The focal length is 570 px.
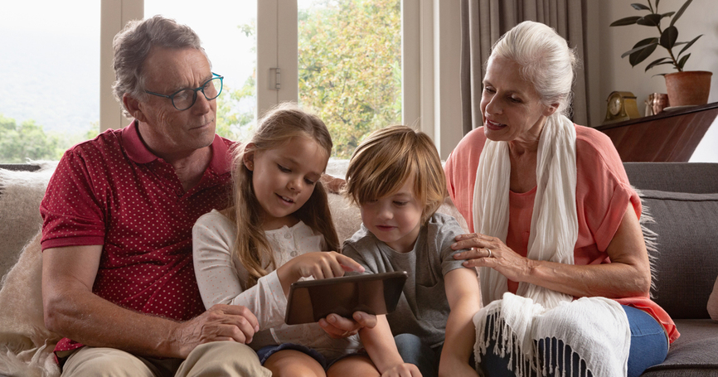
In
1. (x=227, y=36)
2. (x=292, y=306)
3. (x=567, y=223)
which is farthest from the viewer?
(x=227, y=36)

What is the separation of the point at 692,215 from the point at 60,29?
2.99 metres

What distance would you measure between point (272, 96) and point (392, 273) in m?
2.29

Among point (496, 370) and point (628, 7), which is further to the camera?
point (628, 7)

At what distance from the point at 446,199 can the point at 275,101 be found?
5.47ft

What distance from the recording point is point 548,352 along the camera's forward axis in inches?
44.9

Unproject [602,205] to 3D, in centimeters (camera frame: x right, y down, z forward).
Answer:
(65, 4, 152)

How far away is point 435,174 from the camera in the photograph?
4.67ft

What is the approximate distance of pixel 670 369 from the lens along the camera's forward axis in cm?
120

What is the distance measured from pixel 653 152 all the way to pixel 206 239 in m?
2.23

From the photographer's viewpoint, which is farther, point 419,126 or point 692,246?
point 419,126

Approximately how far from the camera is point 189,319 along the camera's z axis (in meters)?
1.36

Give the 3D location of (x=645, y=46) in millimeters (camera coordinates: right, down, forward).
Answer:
(1505, -745, 2979)

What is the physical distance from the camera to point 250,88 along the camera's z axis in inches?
126

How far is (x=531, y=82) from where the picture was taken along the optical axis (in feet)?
5.09

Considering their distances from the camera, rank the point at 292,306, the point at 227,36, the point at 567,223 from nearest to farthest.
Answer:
the point at 292,306, the point at 567,223, the point at 227,36

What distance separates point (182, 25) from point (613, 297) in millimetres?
1326

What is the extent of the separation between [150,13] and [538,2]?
2.19m

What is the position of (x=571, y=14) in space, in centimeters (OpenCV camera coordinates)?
(127, -104, 338)

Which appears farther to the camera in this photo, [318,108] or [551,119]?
[318,108]

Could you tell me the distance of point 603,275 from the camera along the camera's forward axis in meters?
1.46

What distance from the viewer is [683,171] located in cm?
206

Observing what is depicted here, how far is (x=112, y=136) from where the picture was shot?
1.48m
